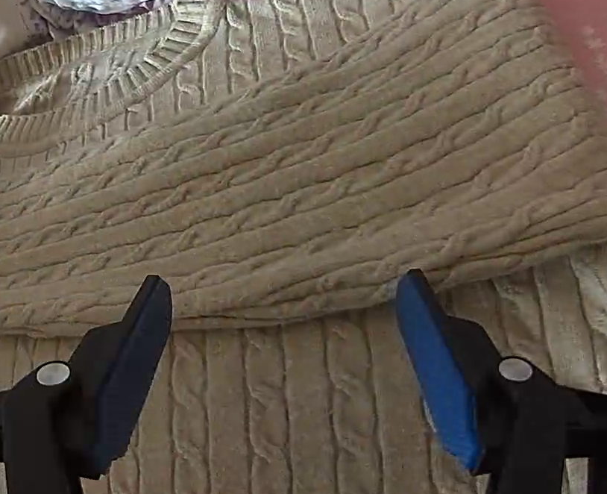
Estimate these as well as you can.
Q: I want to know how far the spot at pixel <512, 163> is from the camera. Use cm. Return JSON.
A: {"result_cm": 13.8}
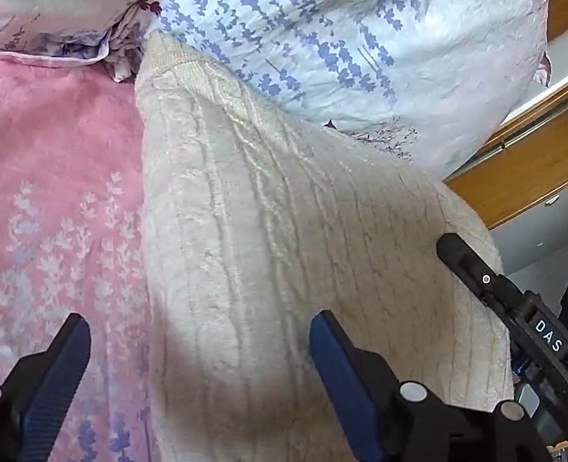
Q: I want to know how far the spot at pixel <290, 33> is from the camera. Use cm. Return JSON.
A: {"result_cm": 20.4}
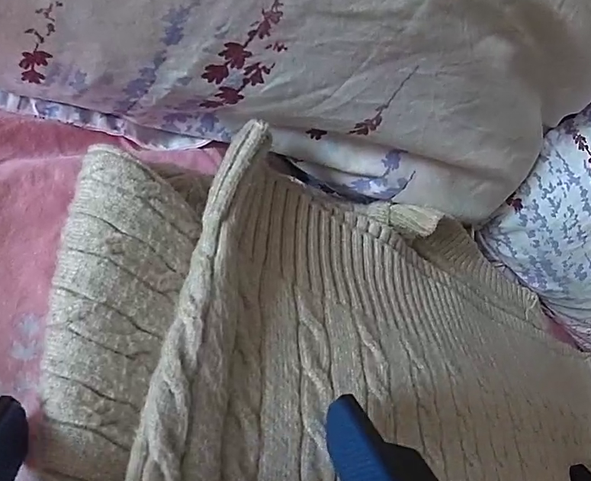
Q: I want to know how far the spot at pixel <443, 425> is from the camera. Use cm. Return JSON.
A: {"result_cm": 16.7}
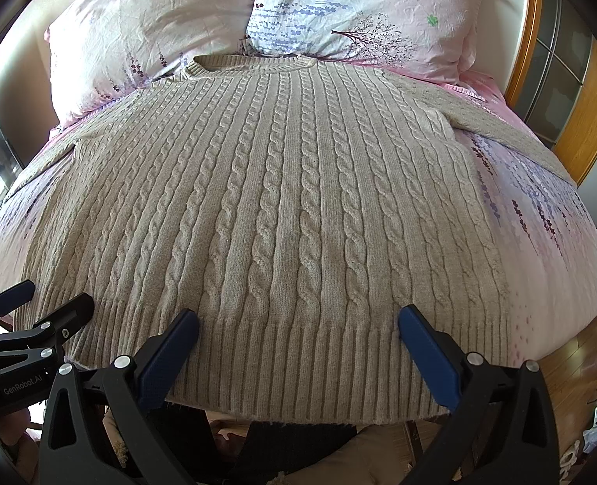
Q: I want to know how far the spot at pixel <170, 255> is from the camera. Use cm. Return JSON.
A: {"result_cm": 12.9}
